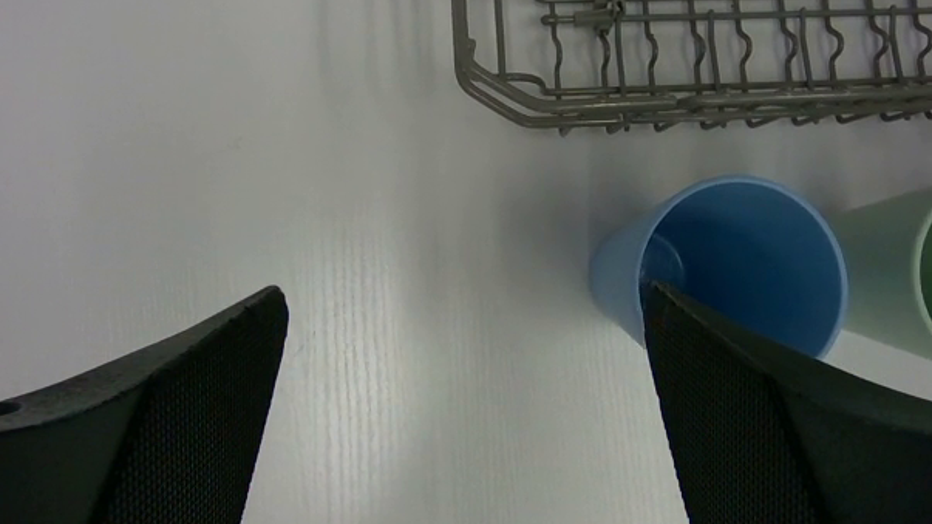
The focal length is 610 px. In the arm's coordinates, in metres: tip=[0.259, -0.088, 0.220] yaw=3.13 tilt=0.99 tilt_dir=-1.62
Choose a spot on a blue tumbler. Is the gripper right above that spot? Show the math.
Blue tumbler: at (744, 266)
Spot straight below the gripper: (446, 291)
Error right in the picture ≈ 0.145 m
Error up in the picture ≈ 0.012 m
Picture right, in the arm's axes = (cos(yaw), sin(yaw)) = (cos(3.13), sin(3.13)) = (-1.000, 0.012)
Picture up, in the arm's axes = (-sin(yaw), cos(yaw)) = (-0.012, -1.000)
Move = error right · picture right + error up · picture up = 0.145 · (-1.000, 0.012) + 0.012 · (-0.012, -1.000) = (-0.145, -0.010) m
Goal = tip + move = (0.259, -0.088) + (-0.145, -0.010) = (0.114, -0.098) m
Distance to move = √((-0.145)² + (-0.010)²) = 0.145 m
Lined up (within 0.02 m)? 0.145 ≥ 0.02, so no
